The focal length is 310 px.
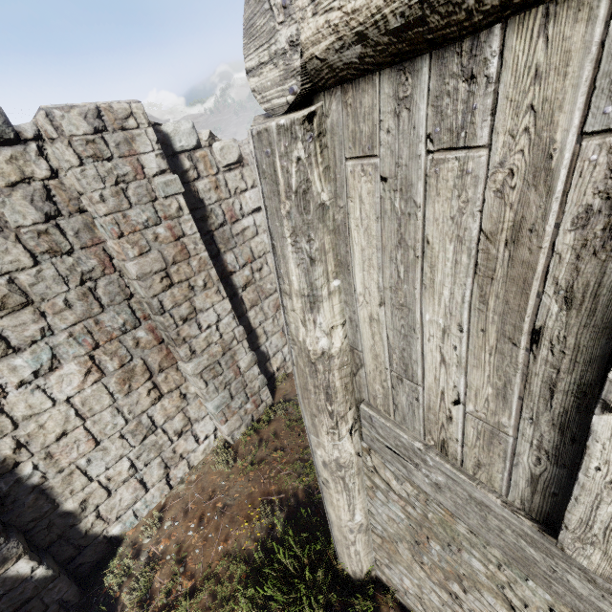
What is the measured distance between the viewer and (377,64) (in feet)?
4.00

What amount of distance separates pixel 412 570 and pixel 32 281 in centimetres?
562

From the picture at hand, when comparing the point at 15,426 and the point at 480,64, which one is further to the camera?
the point at 15,426

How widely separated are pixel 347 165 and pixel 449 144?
0.56 m

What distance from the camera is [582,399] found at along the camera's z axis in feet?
3.68

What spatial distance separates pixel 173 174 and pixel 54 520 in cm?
559

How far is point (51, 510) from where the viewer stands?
452cm

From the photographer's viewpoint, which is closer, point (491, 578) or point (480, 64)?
point (480, 64)

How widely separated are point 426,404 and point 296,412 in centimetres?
528

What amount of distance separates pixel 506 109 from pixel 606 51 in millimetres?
234

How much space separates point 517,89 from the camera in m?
0.92

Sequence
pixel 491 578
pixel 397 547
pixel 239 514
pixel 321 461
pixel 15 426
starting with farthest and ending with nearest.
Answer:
pixel 239 514
pixel 15 426
pixel 397 547
pixel 321 461
pixel 491 578

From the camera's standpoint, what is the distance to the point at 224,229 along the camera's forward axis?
6.22 m

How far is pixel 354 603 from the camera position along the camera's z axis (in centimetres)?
367

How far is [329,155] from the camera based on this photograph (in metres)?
1.66

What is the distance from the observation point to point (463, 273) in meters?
1.31

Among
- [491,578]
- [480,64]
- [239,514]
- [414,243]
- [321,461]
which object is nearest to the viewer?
[480,64]

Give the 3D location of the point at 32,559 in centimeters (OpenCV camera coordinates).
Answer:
(-367, 340, 410)

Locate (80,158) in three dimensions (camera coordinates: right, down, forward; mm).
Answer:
(-2952, -1937, 4012)

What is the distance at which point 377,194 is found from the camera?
149 centimetres

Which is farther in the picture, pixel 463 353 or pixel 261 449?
pixel 261 449

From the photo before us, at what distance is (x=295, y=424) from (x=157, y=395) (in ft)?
9.14

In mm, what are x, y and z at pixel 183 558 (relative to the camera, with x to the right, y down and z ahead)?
(-1890, 3891, 4707)
